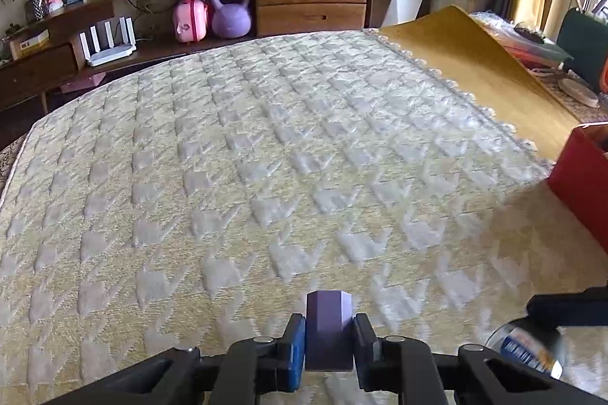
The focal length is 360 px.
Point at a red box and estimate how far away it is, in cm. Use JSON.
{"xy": [590, 201], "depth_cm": 24.0}
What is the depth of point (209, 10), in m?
1.276
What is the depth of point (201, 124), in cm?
31.2
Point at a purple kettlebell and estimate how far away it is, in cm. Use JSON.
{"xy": [230, 13], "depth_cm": 126.2}
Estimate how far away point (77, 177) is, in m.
0.259
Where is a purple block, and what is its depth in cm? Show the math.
Pixel: (327, 332)
Edge pixels: (329, 290), (329, 371)
Size in pixels = 371 - 290 = 81 px
Real size ≈ 3.5 cm
Depth = focal length × real size / size in pixels = 360 × 3.5 / 81 = 15.6 cm
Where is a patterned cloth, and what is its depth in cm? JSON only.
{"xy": [256, 168], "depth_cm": 27.0}
